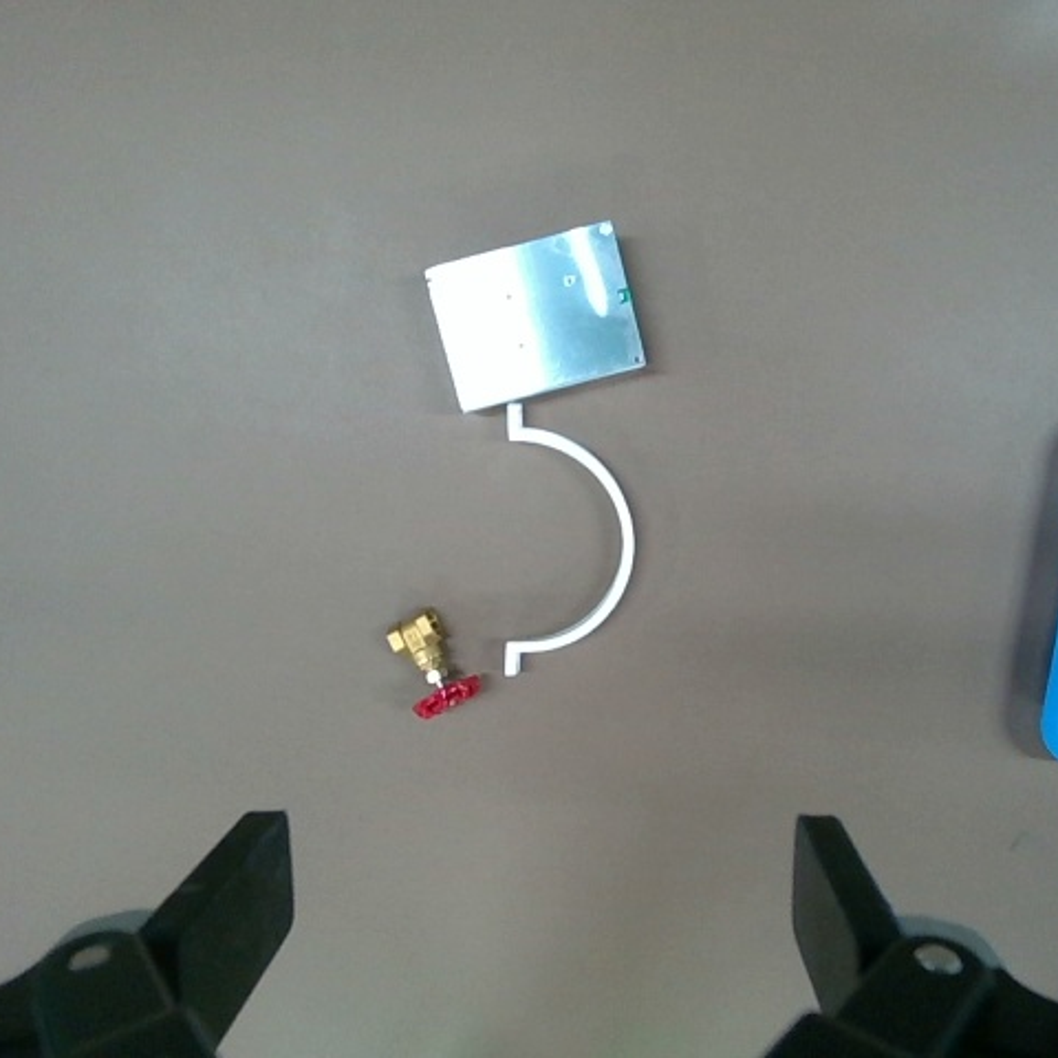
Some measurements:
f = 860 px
Check whether the width of the metal plate seen at [536, 318] is under 200 millimeters. Reply YES or NO.
YES
What depth would a depth sensor at the camera report for the metal plate seen at [536, 318]?
about 576 millimeters
